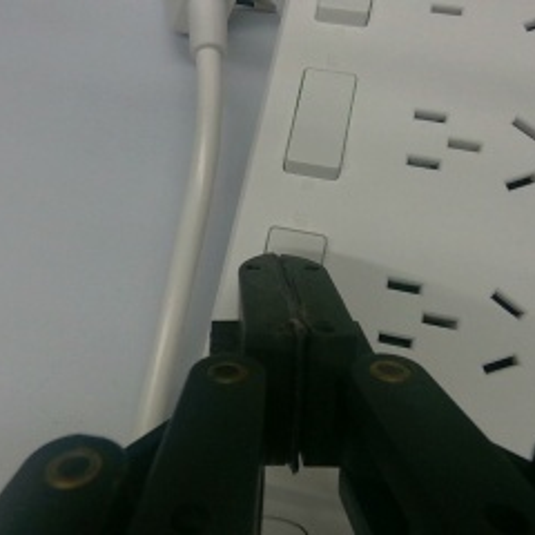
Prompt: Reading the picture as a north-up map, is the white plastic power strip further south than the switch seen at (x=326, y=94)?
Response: Yes.

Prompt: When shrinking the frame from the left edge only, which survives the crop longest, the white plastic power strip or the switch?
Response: The white plastic power strip.

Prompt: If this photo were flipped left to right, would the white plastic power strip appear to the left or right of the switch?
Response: Left.

